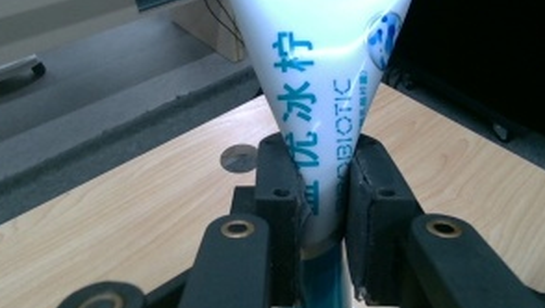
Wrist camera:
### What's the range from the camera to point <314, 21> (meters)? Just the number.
0.08

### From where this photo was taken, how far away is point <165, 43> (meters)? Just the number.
2.01

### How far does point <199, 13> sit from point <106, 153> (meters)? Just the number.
0.84

